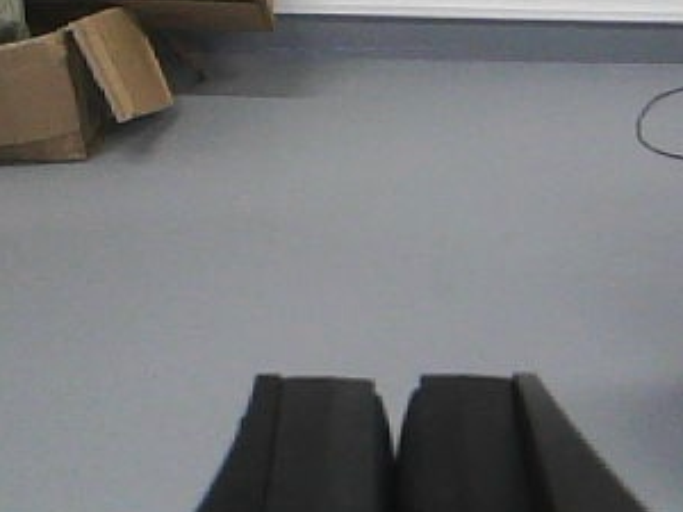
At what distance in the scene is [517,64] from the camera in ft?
8.338

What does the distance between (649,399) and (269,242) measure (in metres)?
0.678

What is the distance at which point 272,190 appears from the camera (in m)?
2.051

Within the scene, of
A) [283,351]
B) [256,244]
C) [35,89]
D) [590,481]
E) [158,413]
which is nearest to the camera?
[590,481]

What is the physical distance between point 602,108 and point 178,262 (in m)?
1.017

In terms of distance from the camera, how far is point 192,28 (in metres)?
2.525

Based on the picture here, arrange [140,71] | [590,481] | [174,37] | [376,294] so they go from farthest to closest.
[174,37]
[140,71]
[376,294]
[590,481]

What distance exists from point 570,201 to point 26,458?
103.4 centimetres

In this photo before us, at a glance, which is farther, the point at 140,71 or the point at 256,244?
the point at 140,71

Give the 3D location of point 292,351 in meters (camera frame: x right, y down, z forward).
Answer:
(-0.070, 0.137, 1.641)

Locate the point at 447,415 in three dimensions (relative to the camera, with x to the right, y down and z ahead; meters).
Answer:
(0.010, 0.016, 0.112)

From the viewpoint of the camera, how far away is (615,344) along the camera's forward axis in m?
1.653

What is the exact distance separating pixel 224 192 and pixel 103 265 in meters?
0.294

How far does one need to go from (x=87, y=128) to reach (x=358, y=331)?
0.781m

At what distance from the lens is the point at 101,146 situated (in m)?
2.204

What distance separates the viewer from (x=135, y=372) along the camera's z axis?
160.2cm

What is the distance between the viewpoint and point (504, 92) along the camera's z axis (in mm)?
2422

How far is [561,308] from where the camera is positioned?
1731 mm

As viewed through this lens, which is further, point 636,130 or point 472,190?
point 636,130

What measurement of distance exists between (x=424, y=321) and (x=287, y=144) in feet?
2.093

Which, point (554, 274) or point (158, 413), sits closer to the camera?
point (158, 413)

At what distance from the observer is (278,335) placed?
167.2 cm

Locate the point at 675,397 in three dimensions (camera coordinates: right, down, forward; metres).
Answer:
(0.457, 0.193, 1.553)
